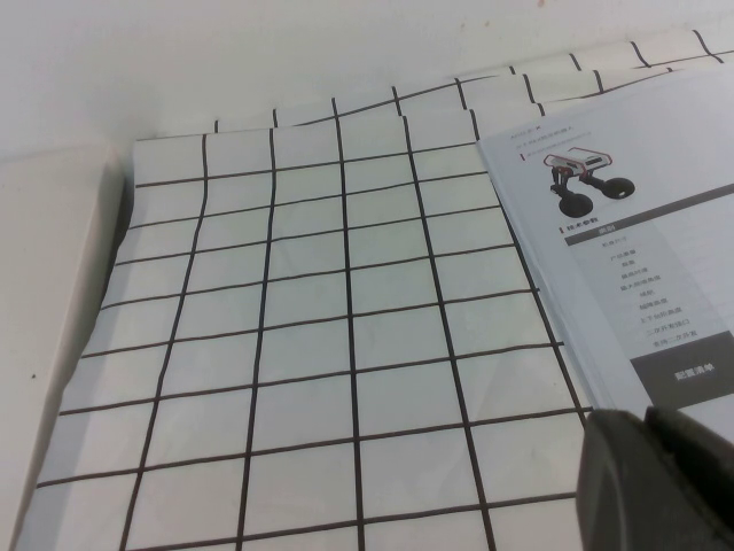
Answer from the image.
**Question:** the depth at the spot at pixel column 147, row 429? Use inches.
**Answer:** Roughly 13.7in.

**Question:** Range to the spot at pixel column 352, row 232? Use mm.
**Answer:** It's about 444mm away.

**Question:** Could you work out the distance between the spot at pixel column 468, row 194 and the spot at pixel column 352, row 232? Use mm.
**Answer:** It comes to 80mm.

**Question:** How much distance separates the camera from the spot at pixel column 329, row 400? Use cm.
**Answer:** I'd estimate 34.0cm.

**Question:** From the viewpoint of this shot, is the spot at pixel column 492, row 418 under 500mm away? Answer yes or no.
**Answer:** yes

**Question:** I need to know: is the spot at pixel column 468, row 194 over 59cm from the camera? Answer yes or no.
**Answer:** no

